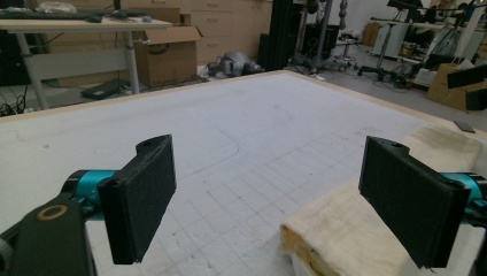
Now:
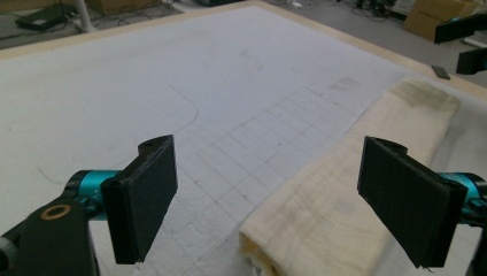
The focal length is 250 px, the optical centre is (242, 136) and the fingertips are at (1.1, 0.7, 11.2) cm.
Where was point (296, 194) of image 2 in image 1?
[329, 206]
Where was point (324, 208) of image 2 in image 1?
[355, 220]
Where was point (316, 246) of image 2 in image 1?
[349, 249]
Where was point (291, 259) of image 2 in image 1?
[327, 249]
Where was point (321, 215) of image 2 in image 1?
[352, 225]
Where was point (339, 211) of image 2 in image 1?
[369, 223]
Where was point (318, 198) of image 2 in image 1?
[349, 211]
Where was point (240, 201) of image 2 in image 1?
[278, 214]
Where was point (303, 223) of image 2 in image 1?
[336, 229]
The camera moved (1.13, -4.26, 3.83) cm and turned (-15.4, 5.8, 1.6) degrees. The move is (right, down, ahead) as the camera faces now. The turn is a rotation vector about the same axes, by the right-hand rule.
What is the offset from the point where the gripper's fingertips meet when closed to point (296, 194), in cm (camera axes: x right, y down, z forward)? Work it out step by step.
Match in image 1: (329, 206)
Lens distortion: small
Without the rotation = (329, 206) rotated by (15.4, -5.8, -1.6) degrees = (300, 134)
Parallax in y = 134 - 194 = -60 px
Pixels from centre = 134 - 136 = -2 px
Depth = (focal length * move down - pixels from centre * move ahead) / parallax = (250 * (-4.26) - (-2) * 3.83) / (-60) = (-1065 - (-7.66)) / (-60) = -1057.34 / (-60) = 17.6 cm
Right of the camera = (x - centre x) * depth / focal length = (296 - 242) * 17.6 / 250 = 3.8 cm
Down from the camera = (y - centre y) * depth / focal length = (194 - 136) * 17.6 / 250 = 4.1 cm
Offset = (right, down, depth) - fingertips = (3.8, 4.1, 17.6) - (1.1, 0.7, 11.2) = (2.7, 3.4, 6.4) cm
Would closing now pinch that exact spot? no
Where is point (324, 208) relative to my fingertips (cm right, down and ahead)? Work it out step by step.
Match in image 1: (355, 220)
Lens distortion: small
Without the rotation = (355, 220) rotated by (15.4, -5.8, -1.6) degrees = (322, 146)
Parallax in y = 146 - 208 = -62 px
Pixels from centre = 146 - 136 = 10 px
Depth = (focal length * move down - pixels from centre * move ahead) / parallax = (250 * (-4.26) - 10 * 3.83) / (-62) = (-1065 - 38.3) / (-62) = -1103.3 / (-62) = 17.8 cm
Right of the camera = (x - centre x) * depth / focal length = (324 - 242) * 17.8 / 250 = 5.8 cm
Down from the camera = (y - centre y) * depth / focal length = (208 - 136) * 17.8 / 250 = 5.1 cm
Offset = (right, down, depth) - fingertips = (5.8, 5.1, 17.8) - (1.1, 0.7, 11.2) = (4.7, 4.4, 6.6) cm
Would closing now pinch that exact spot? no
